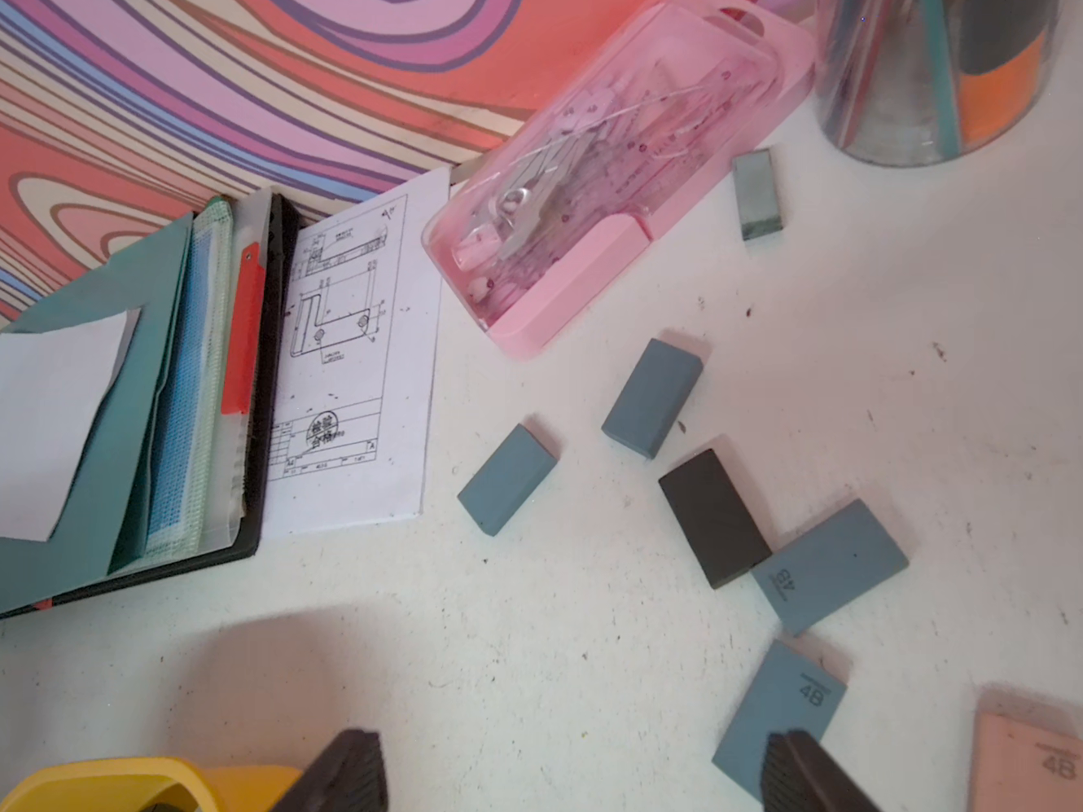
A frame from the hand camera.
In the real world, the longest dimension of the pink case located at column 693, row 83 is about 20.3 cm.
